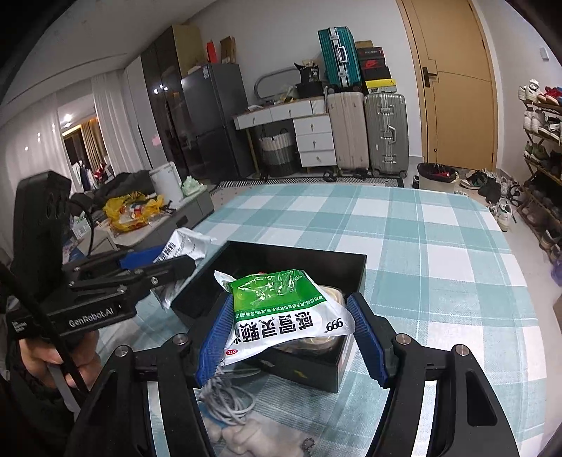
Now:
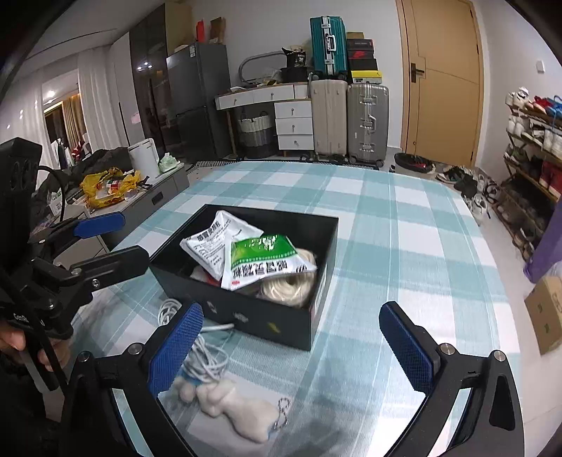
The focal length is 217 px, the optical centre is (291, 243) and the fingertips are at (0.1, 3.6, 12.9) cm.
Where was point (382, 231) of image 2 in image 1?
[411, 257]
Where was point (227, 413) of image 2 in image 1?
[252, 451]
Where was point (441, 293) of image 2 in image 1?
[471, 322]
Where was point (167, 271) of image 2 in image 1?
[188, 315]
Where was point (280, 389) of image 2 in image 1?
[306, 429]
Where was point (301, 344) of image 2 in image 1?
[328, 387]
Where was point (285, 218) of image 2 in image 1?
[312, 256]
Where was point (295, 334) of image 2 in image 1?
[322, 380]
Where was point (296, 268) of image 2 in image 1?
[325, 319]
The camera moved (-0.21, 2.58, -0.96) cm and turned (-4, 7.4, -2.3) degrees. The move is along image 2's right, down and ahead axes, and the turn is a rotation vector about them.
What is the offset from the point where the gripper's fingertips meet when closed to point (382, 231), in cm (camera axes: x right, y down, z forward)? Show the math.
Same point in image 1: (411, 257)
Lens distortion: too large to triangulate
Depth by eye ≈ 31.7 cm
Right of the camera ≈ 14.2 cm
Down from the camera ≈ -1.9 cm
Offset = (right, down, depth) − fingertips = (14.2, -1.9, 31.7) − (0.1, 3.6, 12.9) = (14.1, -5.5, 18.8) cm
Between the fingers? no
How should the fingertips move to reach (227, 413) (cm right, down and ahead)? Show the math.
Same point in image 1: (252, 451)
Lens distortion: too large to triangulate
Depth by eye ≈ 12.6 cm
Right of the camera ≈ -5.1 cm
Down from the camera ≈ 13.5 cm
Offset = (right, down, depth) − fingertips = (-5.1, 13.5, 12.6) − (0.1, 3.6, 12.9) = (-5.2, 9.9, -0.3) cm
Between the fingers? no
